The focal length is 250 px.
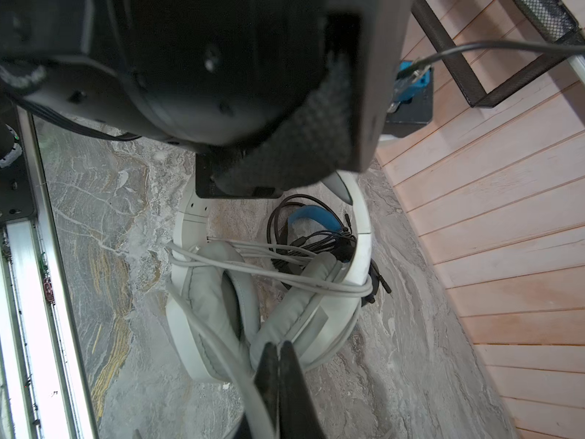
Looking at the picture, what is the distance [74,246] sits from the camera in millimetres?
307

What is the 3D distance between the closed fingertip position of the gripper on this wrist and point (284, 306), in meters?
0.096

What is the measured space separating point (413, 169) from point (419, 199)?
0.078 m

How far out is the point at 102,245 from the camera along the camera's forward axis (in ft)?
1.057

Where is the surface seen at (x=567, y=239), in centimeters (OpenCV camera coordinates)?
(51.7, 3.5, 50.3)

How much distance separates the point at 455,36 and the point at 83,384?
0.858 m

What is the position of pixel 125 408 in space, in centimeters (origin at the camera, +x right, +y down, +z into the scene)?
(-19.8, 21.0, 28.2)

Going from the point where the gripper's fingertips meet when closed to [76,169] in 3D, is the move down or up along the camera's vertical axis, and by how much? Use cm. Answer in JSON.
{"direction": "up", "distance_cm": 11.7}

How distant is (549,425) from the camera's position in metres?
0.587

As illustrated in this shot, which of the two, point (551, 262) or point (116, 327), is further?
point (551, 262)

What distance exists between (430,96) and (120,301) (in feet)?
1.262

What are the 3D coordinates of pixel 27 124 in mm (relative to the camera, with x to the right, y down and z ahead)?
(-379, -128, 324)

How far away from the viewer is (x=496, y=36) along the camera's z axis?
50.7cm

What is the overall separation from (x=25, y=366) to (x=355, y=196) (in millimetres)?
384

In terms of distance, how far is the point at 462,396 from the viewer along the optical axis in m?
0.556

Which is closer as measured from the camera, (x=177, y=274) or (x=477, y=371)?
(x=177, y=274)

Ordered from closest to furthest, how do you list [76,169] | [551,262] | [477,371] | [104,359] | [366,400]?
[104,359] → [76,169] → [366,400] → [551,262] → [477,371]

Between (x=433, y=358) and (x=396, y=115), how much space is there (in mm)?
588

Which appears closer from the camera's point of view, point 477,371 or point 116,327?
point 116,327

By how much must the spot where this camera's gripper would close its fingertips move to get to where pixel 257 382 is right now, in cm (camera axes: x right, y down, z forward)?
(-0.3, -0.5, -2.4)

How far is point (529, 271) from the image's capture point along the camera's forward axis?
55.3 centimetres

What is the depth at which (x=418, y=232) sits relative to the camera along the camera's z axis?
0.709m

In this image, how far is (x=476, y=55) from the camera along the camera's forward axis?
1.757ft

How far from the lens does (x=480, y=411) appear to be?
1.857 ft

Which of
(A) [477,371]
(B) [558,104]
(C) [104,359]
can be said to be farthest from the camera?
(A) [477,371]

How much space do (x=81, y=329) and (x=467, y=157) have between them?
766 mm

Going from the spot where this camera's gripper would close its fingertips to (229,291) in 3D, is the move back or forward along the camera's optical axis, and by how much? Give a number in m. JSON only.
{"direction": "forward", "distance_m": 0.113}
